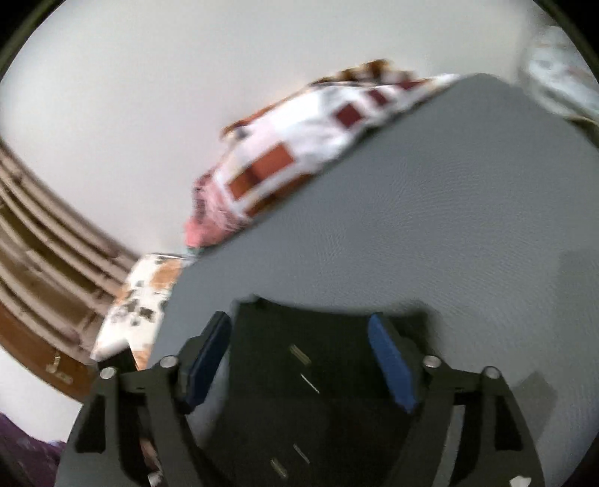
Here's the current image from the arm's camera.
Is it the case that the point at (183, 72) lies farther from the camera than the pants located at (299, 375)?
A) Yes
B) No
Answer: A) Yes
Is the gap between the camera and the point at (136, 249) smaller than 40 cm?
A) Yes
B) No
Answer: B) No
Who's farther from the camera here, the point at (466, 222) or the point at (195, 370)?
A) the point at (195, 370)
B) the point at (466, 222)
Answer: B) the point at (466, 222)
